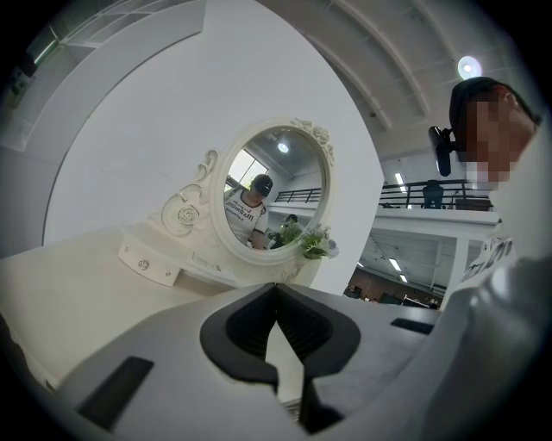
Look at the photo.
Input: What distance is the spot at x=162, y=288 from the camera at? Answer in mm. Digits only.
Output: 256
Input: What distance is the spot at x=330, y=136 from the camera at? Answer in mm. Digits only.
Output: 601
Input: What distance is the spot at x=389, y=177 from the camera at? Answer in mm. Digits only.
Output: 3110
Input: What distance is the spot at x=363, y=277 from the camera at? Answer in mm. Digits only.
Output: 3864
Input: What distance is the spot at x=191, y=195 from the camera at? Answer in mm. Digits only.
Output: 378
Input: What distance is the spot at x=153, y=253 from the camera at? Answer in mm. Digits only.
Output: 242
Input: how far away is the spot at x=245, y=199 from the camera in this shot
Answer in mm. Digits only.
Output: 485
Input: Estimate, in the real 3D scene, the distance from the spot at x=191, y=195 to the spot at x=330, y=136. Answer in mm. Digits only.
Output: 717
